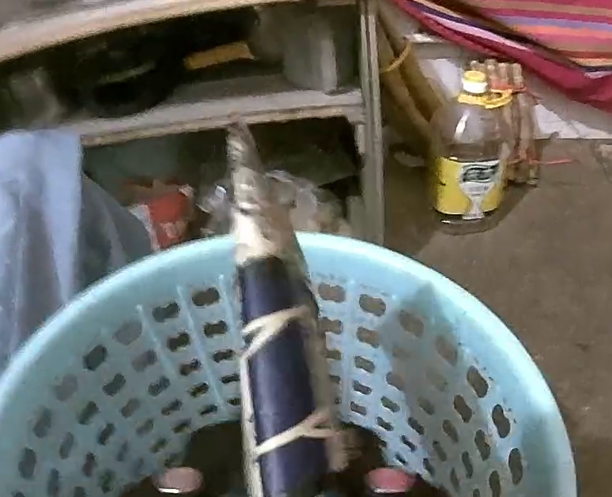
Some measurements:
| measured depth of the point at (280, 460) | 7.4 centimeters |
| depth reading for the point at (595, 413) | 66.9 centimeters |
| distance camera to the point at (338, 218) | 97.4 centimeters |
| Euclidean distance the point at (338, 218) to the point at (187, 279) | 73.8 centimeters |
